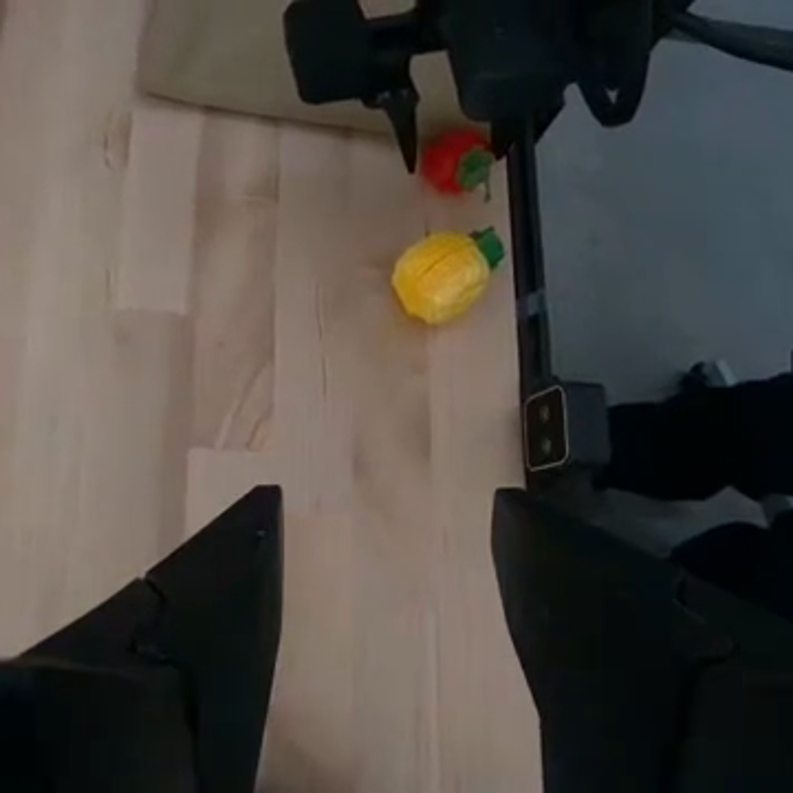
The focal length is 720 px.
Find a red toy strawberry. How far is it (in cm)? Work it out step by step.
Position in the image: (459, 157)
Edges: (456, 193), (459, 131)
Size in the image = √((459 − 456)² + (193 − 131)²) = 62 px
Physical size ≈ 3.8 cm
Depth = focal length × physical size ÷ size in the image = 720 × 3.8 ÷ 62 = 44.1 cm
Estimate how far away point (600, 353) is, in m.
1.340
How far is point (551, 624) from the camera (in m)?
0.085
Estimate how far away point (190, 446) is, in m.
0.398
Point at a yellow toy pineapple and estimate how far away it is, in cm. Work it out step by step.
Position in the image: (443, 267)
Edges: (427, 237), (471, 303)
Size in the image = √((471 − 427)² + (303 − 237)²) = 79 px
Physical size ≈ 4.5 cm
Depth = focal length × physical size ÷ size in the image = 720 × 4.5 ÷ 79 = 41.0 cm
